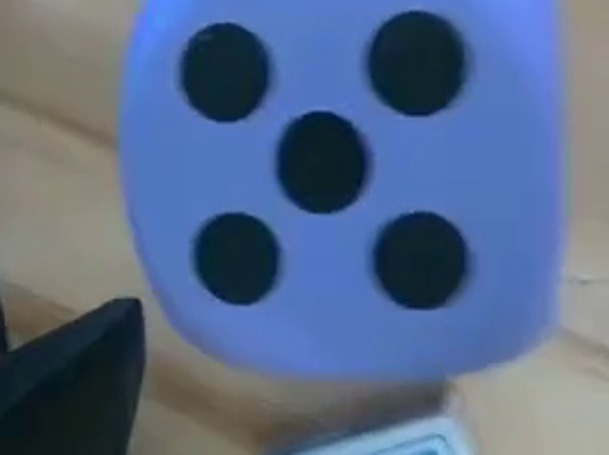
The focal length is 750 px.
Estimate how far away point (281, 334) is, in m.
0.134
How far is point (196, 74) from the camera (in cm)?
12.8
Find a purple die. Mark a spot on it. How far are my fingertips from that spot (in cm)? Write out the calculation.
Where the fingertips would meet: at (410, 325), depth ≈ 11.0 cm
Purple die: at (341, 155), depth ≈ 12.5 cm
Forward = object depth − fingertip depth = 12.5 − 11.0 = 1.5 cm
Right of the fingertips ≈ -1.0 cm
Down from the fingertips ≈ -2.6 cm
Straight-line distance = √(forward² + right² + down²) = √(1.5² + (-1.0)² + (-2.6)²) = 3.2 cm
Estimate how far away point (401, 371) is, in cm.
13.2
